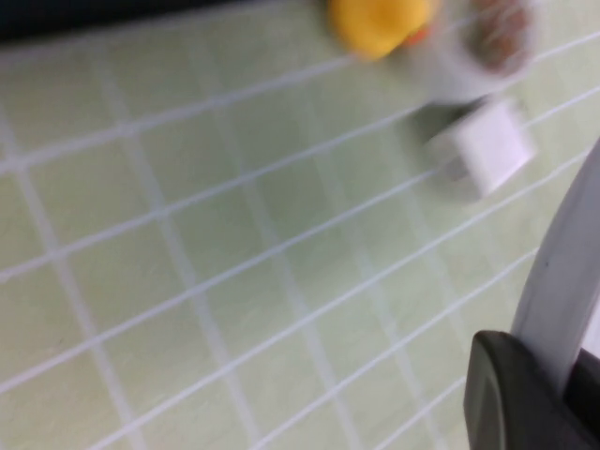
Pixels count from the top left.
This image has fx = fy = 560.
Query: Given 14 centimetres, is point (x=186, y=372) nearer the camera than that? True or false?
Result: False
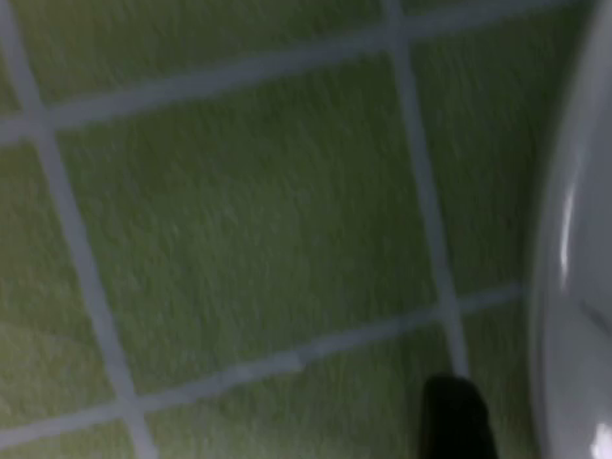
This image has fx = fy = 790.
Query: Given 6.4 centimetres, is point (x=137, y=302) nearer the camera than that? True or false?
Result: False
